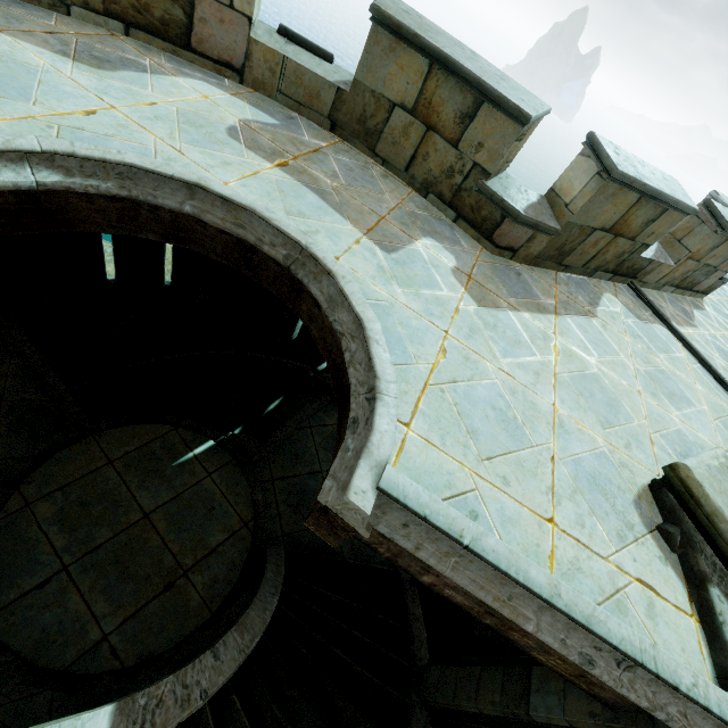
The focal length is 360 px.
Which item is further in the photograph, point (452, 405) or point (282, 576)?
point (282, 576)

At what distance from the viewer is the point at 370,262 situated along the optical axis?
3590mm

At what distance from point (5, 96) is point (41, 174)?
84 centimetres

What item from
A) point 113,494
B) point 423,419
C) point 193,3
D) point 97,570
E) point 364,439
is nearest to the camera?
point 364,439

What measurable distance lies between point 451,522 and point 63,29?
19.5 feet

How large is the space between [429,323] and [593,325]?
2956mm

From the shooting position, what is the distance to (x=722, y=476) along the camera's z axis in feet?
10.4

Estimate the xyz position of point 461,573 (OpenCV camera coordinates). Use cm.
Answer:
(58, 125, 216)

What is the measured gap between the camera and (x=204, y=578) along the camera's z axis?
5.21m

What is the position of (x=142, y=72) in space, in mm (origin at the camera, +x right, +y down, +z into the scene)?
(-2393, -3156, 3938)

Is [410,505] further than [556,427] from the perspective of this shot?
No

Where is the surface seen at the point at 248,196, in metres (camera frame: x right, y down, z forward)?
(-1.08, -1.56, 3.39)

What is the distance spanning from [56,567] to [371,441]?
5.09m

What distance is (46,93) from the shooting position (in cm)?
305

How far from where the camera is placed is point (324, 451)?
719 cm

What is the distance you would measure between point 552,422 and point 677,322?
541 centimetres

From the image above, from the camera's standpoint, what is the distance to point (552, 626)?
2184mm

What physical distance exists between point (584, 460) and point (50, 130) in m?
5.08

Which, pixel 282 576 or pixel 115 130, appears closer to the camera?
pixel 115 130

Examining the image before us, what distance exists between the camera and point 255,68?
4.70 meters

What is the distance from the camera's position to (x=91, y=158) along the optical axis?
276 cm

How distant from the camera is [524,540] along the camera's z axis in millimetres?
2389

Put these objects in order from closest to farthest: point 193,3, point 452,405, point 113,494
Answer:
point 452,405 → point 193,3 → point 113,494
